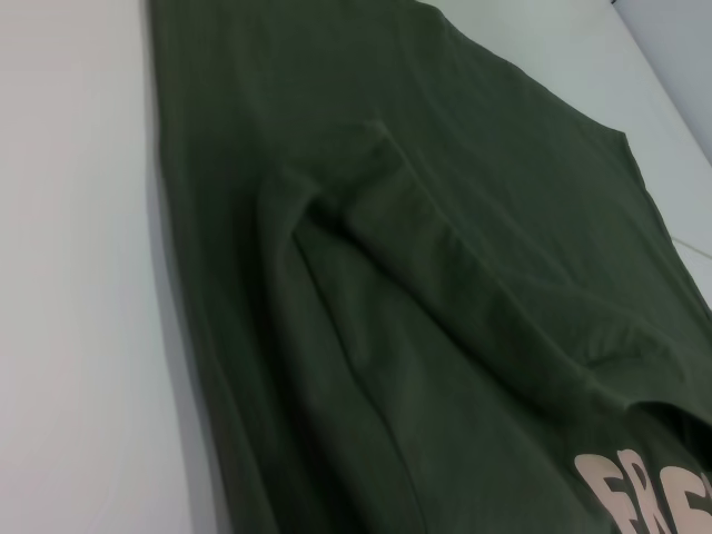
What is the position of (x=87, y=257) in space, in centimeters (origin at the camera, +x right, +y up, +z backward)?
(-7.9, 0.4, -20.6)

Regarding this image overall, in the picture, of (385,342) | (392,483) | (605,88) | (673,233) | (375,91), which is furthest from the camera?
(605,88)

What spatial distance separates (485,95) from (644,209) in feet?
0.640

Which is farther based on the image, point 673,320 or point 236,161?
point 673,320

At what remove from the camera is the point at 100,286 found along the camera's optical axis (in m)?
0.204

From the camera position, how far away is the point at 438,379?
0.896 feet

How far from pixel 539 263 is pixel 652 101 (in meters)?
0.584

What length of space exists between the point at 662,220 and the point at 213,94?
449mm

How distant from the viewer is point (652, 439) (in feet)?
1.180

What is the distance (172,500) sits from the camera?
184 mm

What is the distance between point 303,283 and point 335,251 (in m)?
0.033

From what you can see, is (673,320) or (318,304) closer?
(318,304)

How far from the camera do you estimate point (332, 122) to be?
1.098ft

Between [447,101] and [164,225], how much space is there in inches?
10.25

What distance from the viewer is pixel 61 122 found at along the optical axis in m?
0.227

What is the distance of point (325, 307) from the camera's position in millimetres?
253

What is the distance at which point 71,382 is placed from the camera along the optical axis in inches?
7.19

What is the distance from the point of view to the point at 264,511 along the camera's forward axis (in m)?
0.197

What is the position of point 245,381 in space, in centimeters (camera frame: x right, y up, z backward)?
(-3.3, -3.5, -21.5)

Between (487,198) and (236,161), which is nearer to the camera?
(236,161)

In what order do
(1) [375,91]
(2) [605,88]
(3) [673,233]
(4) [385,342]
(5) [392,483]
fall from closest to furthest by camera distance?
(5) [392,483] → (4) [385,342] → (1) [375,91] → (3) [673,233] → (2) [605,88]

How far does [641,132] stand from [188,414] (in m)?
0.689

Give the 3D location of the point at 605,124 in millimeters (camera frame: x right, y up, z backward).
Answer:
(252, 144, -668)
